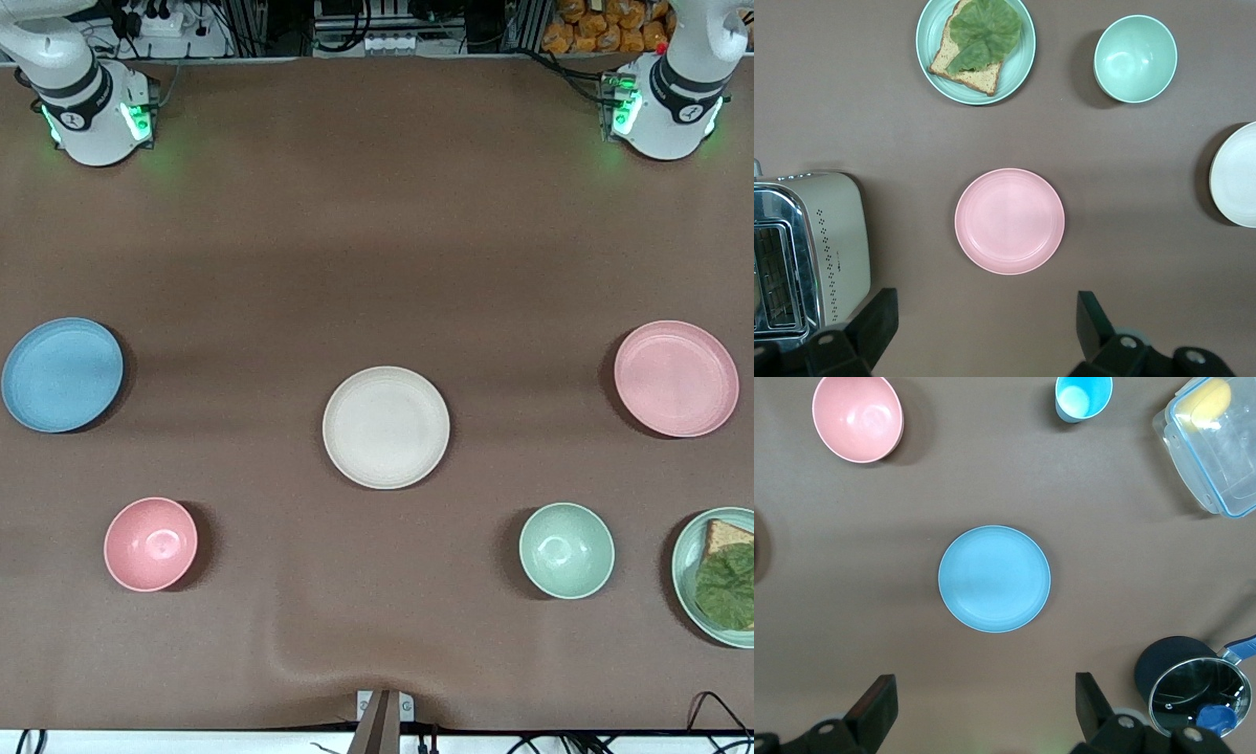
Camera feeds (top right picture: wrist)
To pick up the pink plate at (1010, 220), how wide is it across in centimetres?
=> 20.0
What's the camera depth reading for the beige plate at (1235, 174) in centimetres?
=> 55.3
